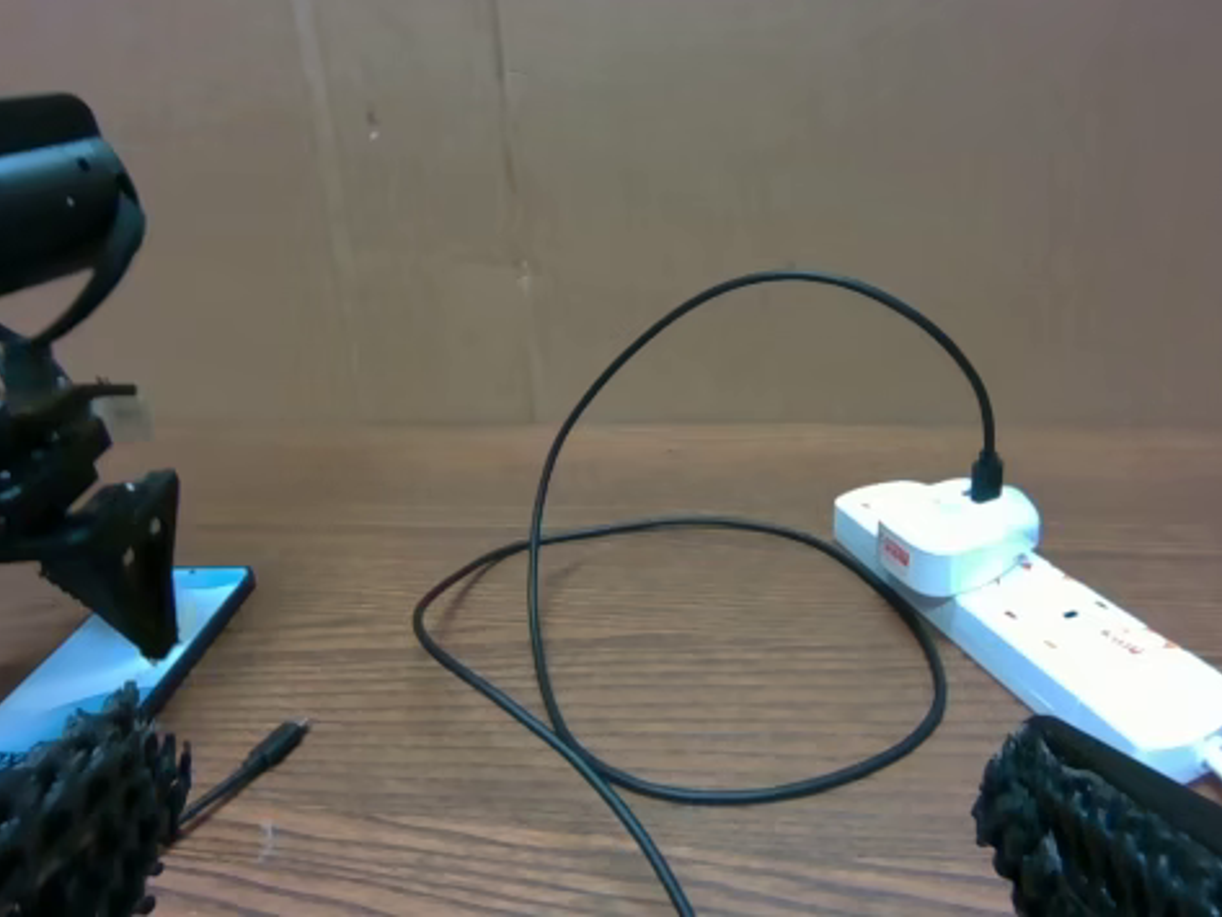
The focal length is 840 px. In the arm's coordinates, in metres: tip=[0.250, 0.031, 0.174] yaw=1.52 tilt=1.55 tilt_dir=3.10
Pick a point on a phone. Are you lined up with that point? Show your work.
Phone: pixel (96, 662)
Going straight down, the gripper lands: below the image
Offset right in the image ≈ -0.264 m
Offset up in the image ≈ 0.249 m
Image right, in the arm's axes = (cos(yaw), sin(yaw)) = (cos(1.52), sin(1.52)) = (0.051, 0.999)
Image up, in the arm's axes = (-sin(yaw), cos(yaw)) = (-0.999, 0.051)
Move = offset right * image right + offset up * image up = -0.264 * (0.051, 0.999) + 0.249 * (-0.999, 0.051) = (-0.262, -0.251) m
Target = tip + move = (0.250, 0.031) + (-0.262, -0.251) = (-0.012, -0.220) m
Distance to move = sqrt((-0.262)^2 + (-0.251)^2) = 0.363 m
Lined up (within 0.02 m)? 0.363 >= 0.02, so no
